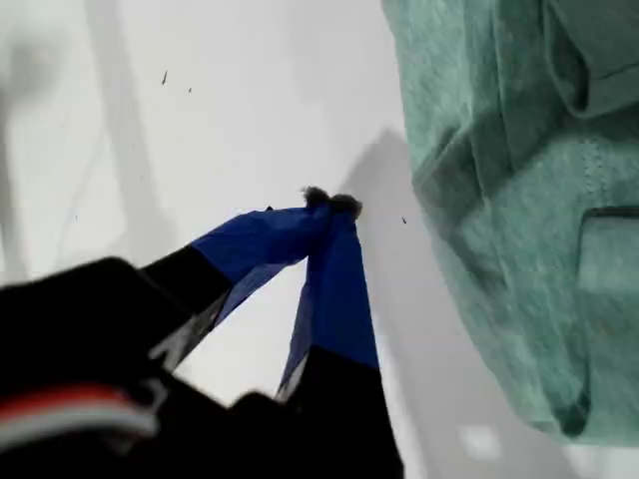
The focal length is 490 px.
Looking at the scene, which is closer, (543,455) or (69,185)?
(543,455)

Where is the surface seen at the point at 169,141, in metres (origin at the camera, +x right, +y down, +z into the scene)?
(-0.078, -0.052, 0.260)

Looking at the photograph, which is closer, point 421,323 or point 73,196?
point 421,323

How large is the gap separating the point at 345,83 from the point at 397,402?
135 millimetres

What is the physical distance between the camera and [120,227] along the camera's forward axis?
28.9 centimetres

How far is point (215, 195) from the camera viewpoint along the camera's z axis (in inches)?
9.75

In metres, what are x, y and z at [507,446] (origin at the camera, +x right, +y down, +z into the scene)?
(0.072, 0.078, 0.187)

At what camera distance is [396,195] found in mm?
196

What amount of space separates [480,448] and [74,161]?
0.274 metres

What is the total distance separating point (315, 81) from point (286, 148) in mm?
32

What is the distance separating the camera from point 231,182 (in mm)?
241

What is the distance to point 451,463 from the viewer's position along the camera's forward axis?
19.7cm

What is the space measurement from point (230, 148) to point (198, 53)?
4.9 centimetres

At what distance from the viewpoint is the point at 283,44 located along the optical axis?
0.214 metres

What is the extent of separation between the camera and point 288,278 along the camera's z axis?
0.761 ft

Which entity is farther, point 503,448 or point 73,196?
point 73,196

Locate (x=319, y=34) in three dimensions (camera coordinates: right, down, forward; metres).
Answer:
(0.001, -0.085, 0.203)

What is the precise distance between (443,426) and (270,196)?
0.124 m

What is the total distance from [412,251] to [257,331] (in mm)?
93

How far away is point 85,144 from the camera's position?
297mm

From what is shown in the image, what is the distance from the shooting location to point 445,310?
193 millimetres
